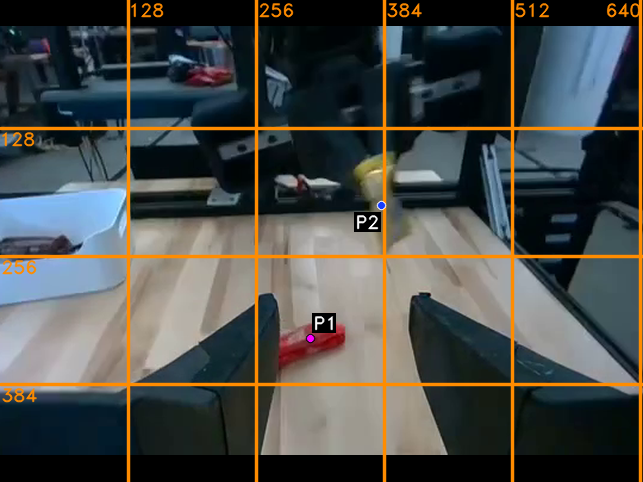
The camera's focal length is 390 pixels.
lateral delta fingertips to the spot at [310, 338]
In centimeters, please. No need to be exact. Left 1 centimeter.
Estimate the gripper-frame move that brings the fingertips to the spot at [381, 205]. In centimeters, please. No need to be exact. Right 2 centimeters / up 1 centimeter / forward 9 centimeters.
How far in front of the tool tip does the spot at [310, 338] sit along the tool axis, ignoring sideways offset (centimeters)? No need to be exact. 22 centimeters.
